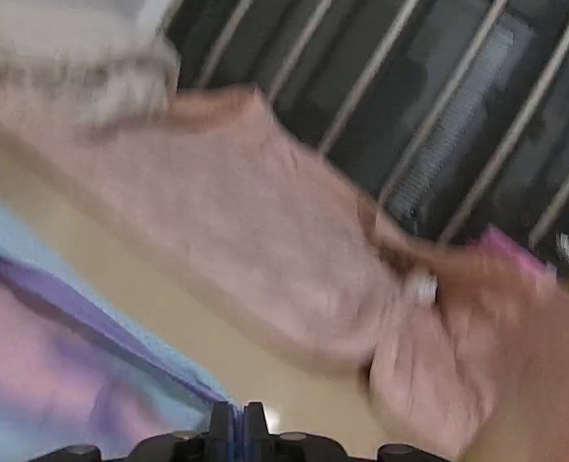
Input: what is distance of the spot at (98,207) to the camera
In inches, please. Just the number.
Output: 13.7
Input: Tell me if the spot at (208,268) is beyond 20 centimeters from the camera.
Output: Yep.
